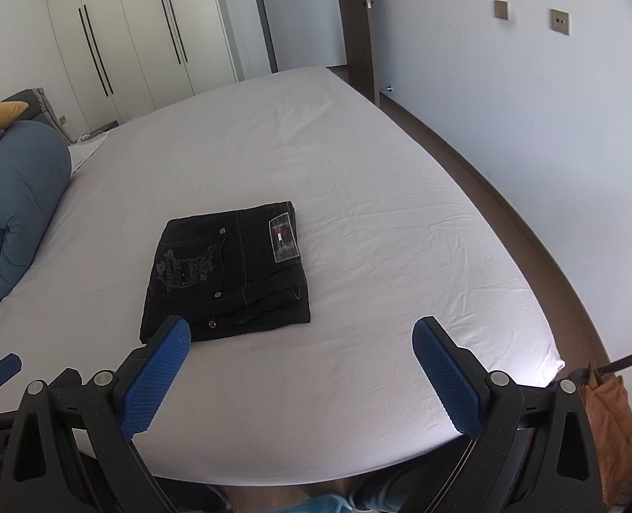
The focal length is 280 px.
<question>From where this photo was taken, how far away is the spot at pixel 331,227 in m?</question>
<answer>Roughly 0.454 m.</answer>
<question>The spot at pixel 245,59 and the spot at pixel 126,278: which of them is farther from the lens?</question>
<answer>The spot at pixel 245,59.</answer>
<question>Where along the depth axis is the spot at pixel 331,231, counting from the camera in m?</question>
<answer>Roughly 0.449 m.</answer>
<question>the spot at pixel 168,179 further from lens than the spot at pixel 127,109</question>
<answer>No.</answer>
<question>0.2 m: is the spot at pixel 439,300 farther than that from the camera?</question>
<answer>Yes.</answer>
